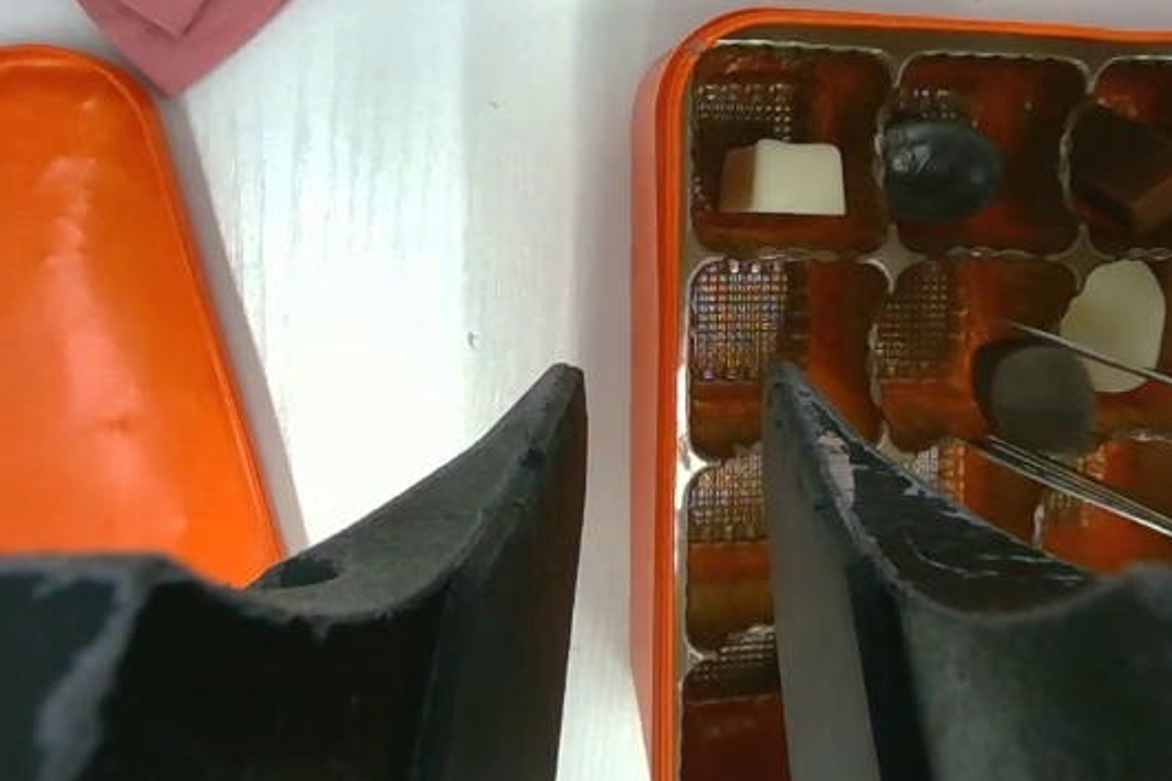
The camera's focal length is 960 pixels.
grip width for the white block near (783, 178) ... 1.5 centimeters
